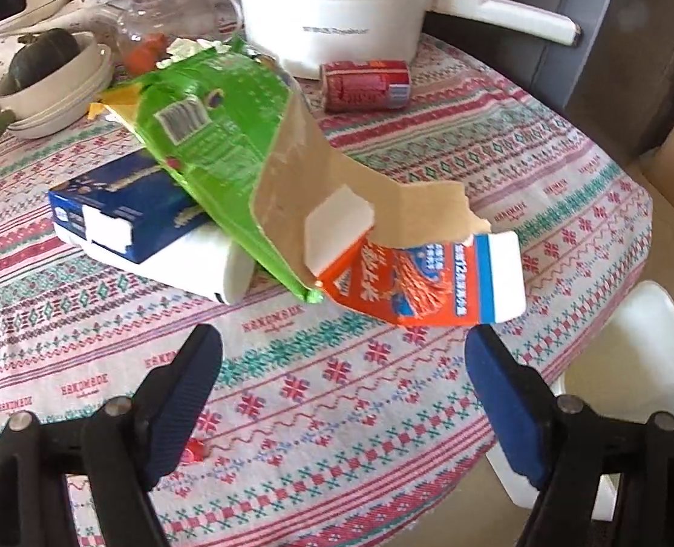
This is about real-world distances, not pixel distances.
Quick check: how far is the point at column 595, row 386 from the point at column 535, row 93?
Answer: My estimate is 17.4in.
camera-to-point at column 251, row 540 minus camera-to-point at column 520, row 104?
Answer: Estimated -8.1in.
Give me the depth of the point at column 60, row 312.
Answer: About 8.7in.
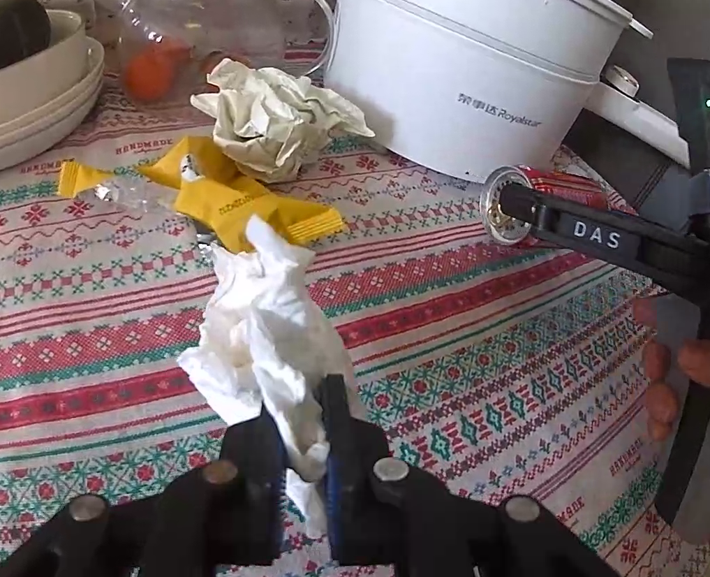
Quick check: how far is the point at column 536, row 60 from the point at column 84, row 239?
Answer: My estimate is 11.1in.
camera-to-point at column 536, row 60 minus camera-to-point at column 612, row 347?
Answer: Estimated -1.4in.
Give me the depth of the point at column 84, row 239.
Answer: About 7.8in.
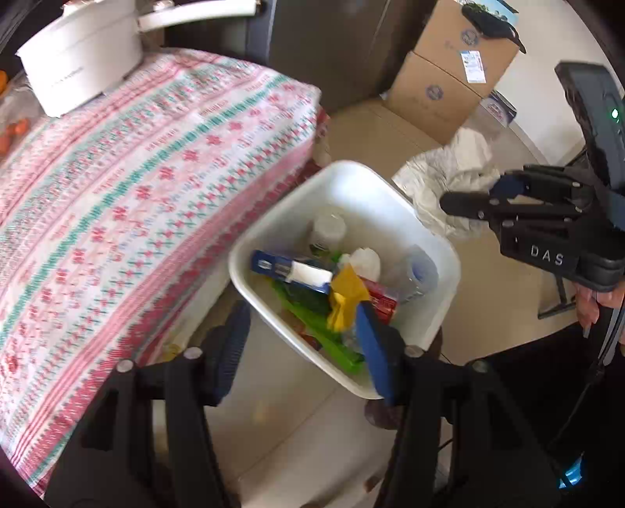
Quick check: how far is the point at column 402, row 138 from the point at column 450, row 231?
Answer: My estimate is 30.1in.
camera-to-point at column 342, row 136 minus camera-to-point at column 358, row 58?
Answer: Estimated 6.5in.
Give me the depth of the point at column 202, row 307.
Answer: About 9.1in.
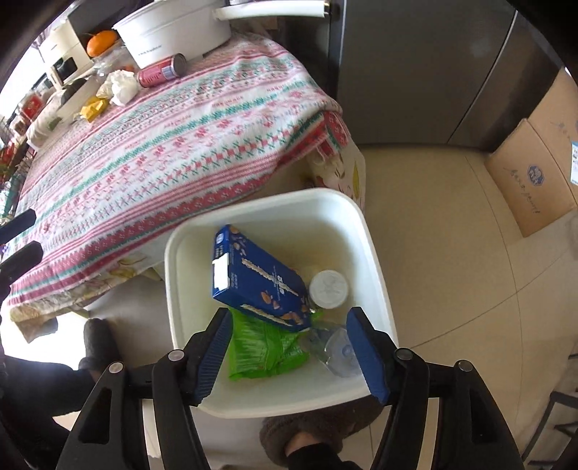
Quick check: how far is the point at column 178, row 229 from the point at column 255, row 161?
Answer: My estimate is 4.5in.
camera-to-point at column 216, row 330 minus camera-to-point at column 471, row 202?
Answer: Estimated -16.2in.
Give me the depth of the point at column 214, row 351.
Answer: About 3.3in.
